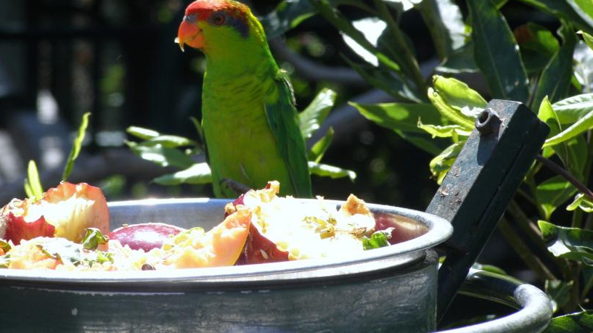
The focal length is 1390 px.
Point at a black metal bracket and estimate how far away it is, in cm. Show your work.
Location: (483, 185)
Endpoints: (438, 315), (518, 102)
Size in pixels = √((518 - 438)² + (315 - 102)²) = 228 px
Physical size ≈ 11.9 cm
Depth = focal length · physical size / size in pixels = 1390 · 11.9 / 228 = 72.5 cm
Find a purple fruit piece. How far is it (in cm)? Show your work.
Location: (144, 235)
Endpoints: (109, 237), (182, 231)
Size in pixels = √((182 - 109)² + (237 - 231)²) = 73 px
Physical size ≈ 3.8 cm
Depth = focal length · physical size / size in pixels = 1390 · 3.8 / 73 = 72.4 cm
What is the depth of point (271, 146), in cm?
128.4
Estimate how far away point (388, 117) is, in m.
0.878
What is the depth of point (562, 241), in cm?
78.8
